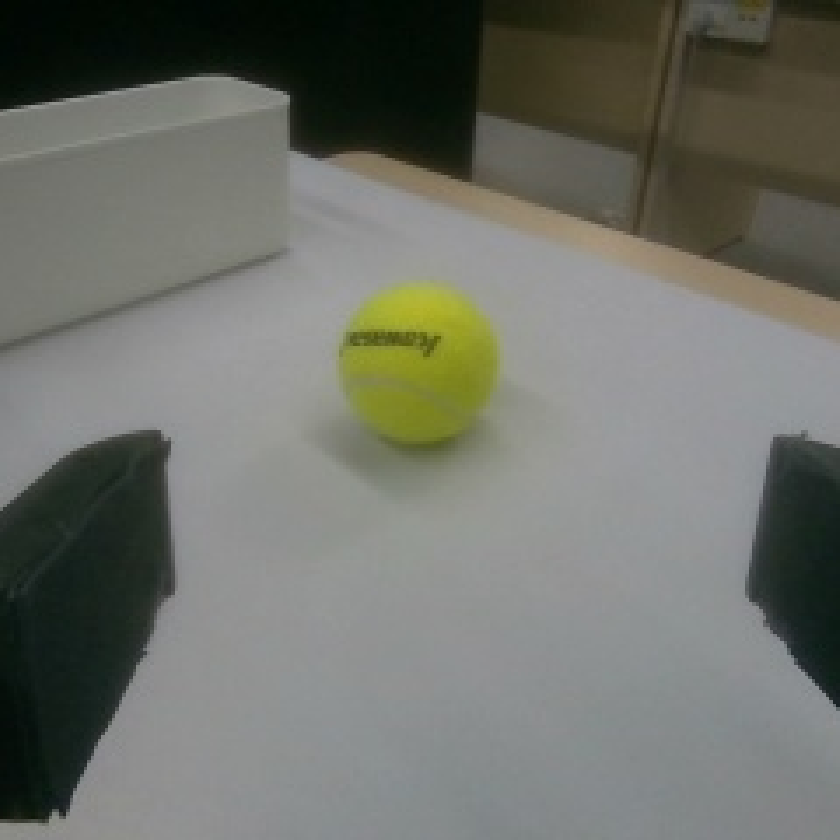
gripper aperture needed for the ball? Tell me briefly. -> Just about 63 mm.
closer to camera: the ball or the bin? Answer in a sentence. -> The ball is nearer the lens.
